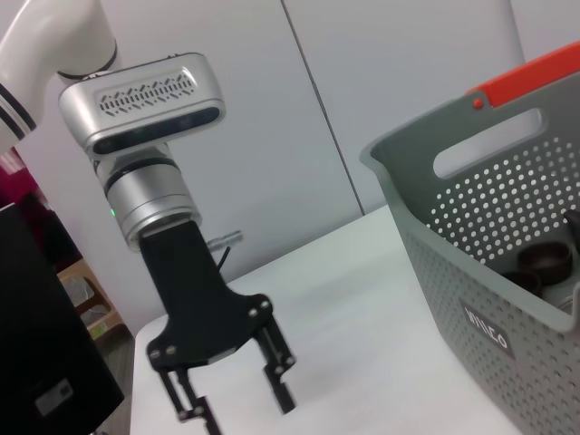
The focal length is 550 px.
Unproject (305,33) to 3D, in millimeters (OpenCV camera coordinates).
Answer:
(14, -246, 726)

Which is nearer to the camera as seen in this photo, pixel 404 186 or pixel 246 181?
pixel 404 186

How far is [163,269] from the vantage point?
382mm

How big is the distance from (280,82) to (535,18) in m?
0.352

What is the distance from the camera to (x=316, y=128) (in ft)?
2.526

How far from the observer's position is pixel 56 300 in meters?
0.727

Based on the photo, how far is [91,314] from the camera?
250.8 cm

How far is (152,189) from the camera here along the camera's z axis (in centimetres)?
39.8

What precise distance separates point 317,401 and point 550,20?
0.571 meters

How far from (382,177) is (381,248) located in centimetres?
31.1

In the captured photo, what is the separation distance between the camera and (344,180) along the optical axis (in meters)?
0.805

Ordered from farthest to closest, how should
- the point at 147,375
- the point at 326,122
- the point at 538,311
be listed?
the point at 326,122 → the point at 147,375 → the point at 538,311

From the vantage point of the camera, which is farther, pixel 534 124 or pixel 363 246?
pixel 534 124

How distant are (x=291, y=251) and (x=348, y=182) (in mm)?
133

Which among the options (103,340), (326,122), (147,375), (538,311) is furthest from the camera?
(103,340)

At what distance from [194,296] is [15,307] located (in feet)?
1.363

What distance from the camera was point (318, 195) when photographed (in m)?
0.803

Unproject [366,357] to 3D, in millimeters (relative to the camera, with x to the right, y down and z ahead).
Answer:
(67, 129, 520)

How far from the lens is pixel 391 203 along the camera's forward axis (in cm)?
40.6

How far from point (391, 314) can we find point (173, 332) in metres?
0.268

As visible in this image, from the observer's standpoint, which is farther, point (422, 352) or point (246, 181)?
point (246, 181)

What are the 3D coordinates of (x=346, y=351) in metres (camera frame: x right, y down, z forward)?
(0.050, 0.128, 0.542)

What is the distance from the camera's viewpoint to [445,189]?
50.5 centimetres
